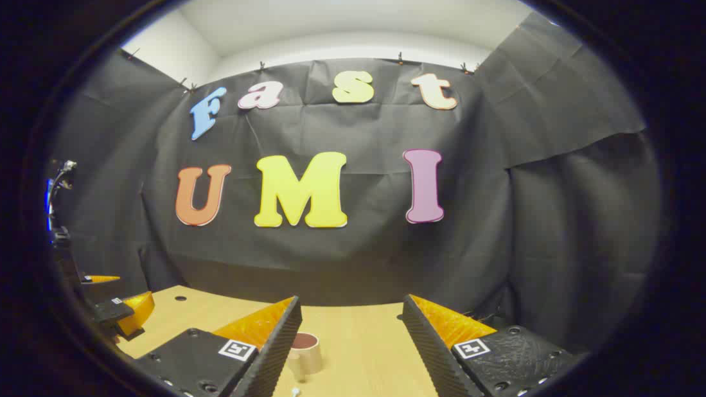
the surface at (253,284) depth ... 65 cm
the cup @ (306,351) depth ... 27 cm
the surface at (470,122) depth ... 80 cm
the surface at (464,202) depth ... 74 cm
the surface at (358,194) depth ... 75 cm
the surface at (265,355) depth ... 6 cm
